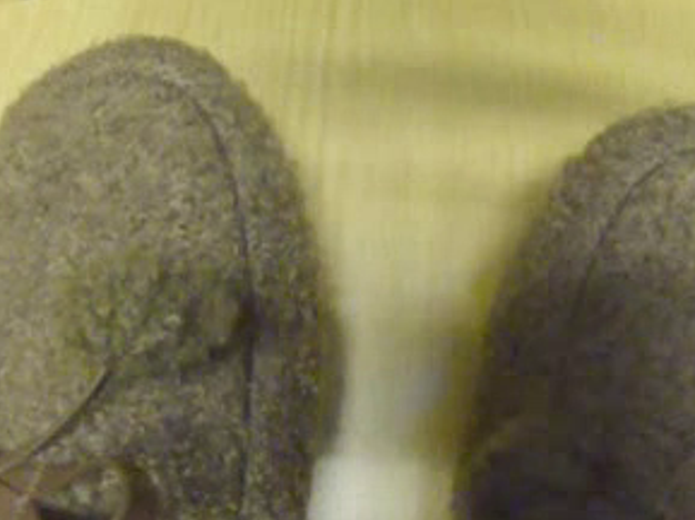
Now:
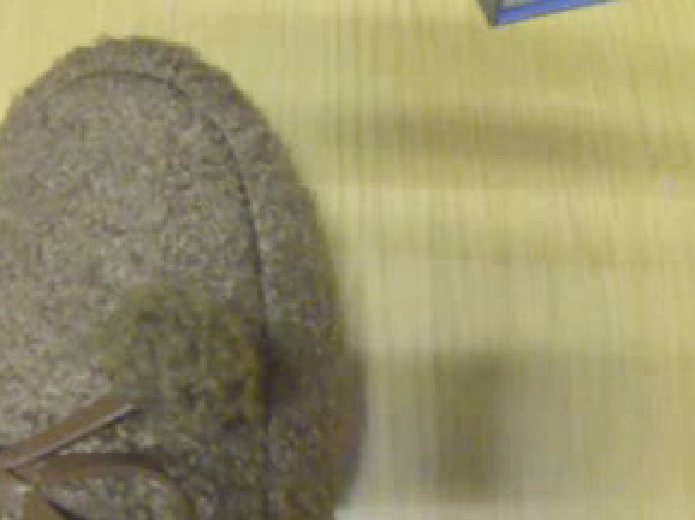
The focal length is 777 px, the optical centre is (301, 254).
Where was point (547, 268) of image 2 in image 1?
out of view
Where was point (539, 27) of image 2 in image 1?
out of view
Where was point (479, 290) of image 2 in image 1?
out of view
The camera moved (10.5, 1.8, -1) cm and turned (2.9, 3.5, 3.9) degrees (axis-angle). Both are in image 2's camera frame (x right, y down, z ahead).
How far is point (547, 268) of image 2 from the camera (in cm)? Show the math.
Same point in image 1: out of view, so can't triangulate
Depth ≈ 18.0 cm
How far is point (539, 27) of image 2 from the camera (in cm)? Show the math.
Same point in image 1: out of view, so can't triangulate
Depth ≈ 20.1 cm
